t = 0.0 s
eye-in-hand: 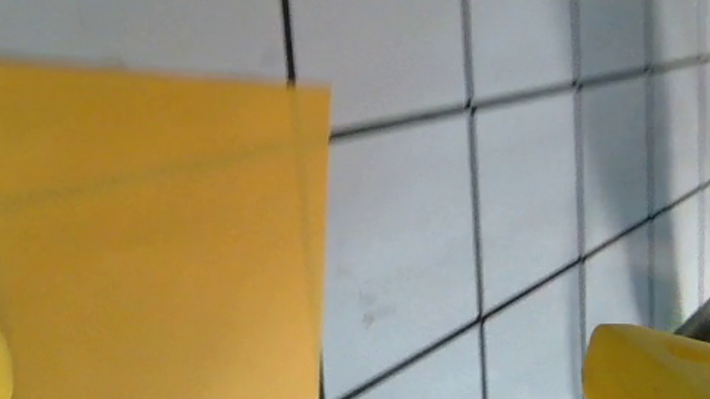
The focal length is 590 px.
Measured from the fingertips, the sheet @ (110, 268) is 8.4 cm away.
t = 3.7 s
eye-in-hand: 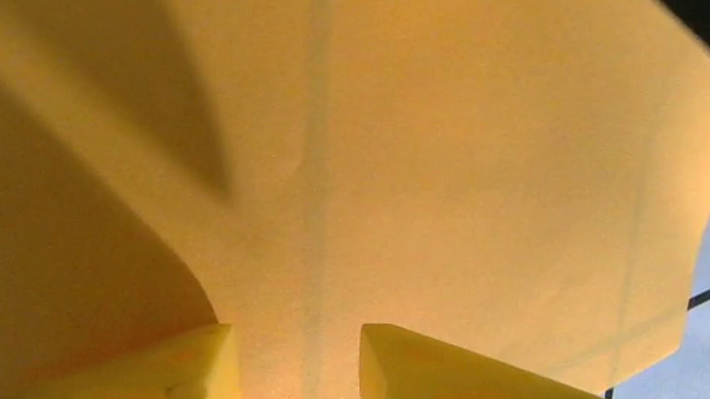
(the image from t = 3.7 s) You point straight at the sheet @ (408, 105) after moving 2.0 cm right and 3.2 cm up.
